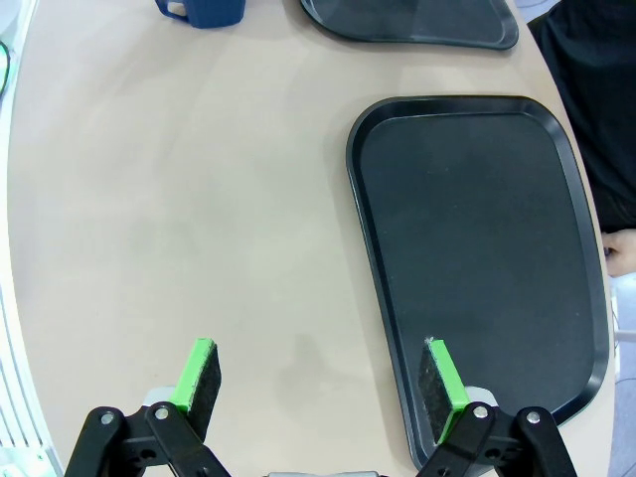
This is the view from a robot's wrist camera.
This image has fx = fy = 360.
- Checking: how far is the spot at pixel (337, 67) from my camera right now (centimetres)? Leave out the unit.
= 29.1
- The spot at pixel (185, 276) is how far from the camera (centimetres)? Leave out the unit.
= 25.1
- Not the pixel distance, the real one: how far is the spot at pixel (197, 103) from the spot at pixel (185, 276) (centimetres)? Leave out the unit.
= 14.0
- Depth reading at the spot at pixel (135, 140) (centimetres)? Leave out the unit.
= 25.5
